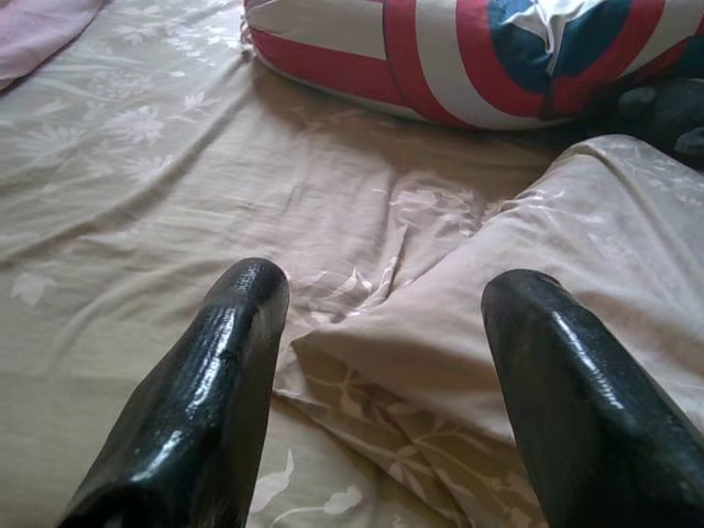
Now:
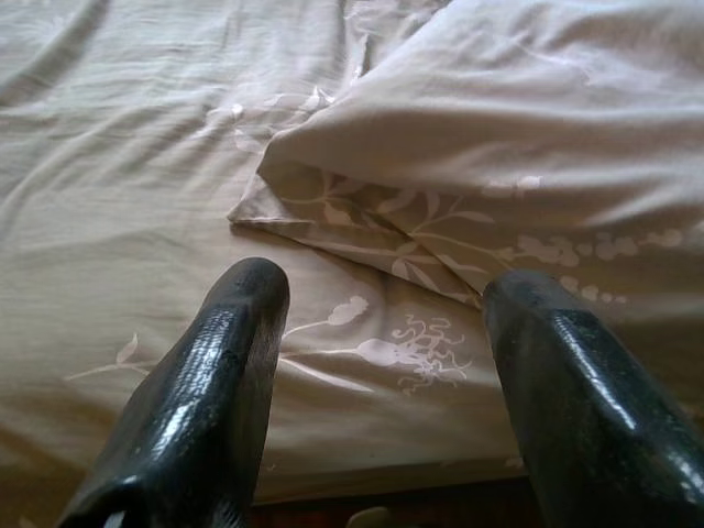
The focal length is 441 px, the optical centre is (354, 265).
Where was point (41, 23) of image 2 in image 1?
[142, 160]
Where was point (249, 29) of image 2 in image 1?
[309, 199]
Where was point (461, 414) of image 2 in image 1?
out of view
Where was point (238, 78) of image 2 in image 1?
[291, 244]
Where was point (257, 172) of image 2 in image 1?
[291, 344]
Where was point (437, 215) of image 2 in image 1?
[440, 429]
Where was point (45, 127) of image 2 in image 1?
[122, 257]
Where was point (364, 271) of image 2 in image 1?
[365, 462]
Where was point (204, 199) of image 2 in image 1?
hidden
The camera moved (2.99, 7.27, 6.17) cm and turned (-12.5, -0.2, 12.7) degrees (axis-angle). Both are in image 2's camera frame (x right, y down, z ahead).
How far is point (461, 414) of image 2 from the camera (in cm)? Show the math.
In image 1: out of view, so can't triangulate
Depth by eye: about 29.9 cm
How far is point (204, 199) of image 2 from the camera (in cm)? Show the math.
In image 1: hidden, so can't triangulate
Depth by eye: about 36.2 cm
